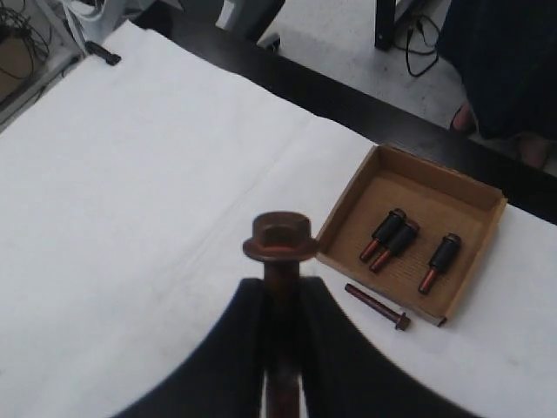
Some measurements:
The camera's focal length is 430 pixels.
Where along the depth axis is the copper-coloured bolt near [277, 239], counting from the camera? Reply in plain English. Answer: The camera is separated from the copper-coloured bolt near [277, 239] by 10.9 centimetres.
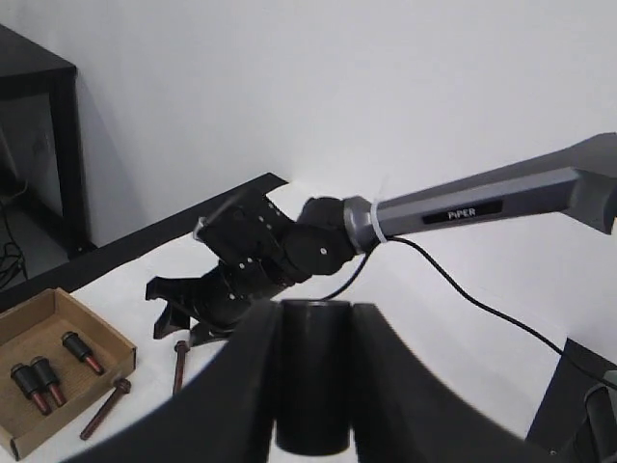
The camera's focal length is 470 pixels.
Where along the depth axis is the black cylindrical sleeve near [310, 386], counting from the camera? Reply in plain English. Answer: The camera is separated from the black cylindrical sleeve near [310, 386] by 10.5 centimetres.
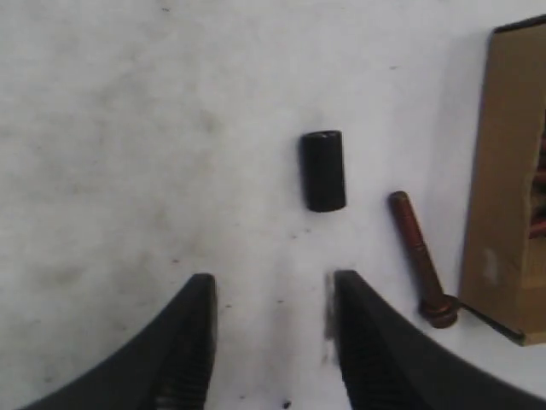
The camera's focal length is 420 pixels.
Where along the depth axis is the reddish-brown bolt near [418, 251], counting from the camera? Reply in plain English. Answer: The camera is separated from the reddish-brown bolt near [418, 251] by 20.7 centimetres.
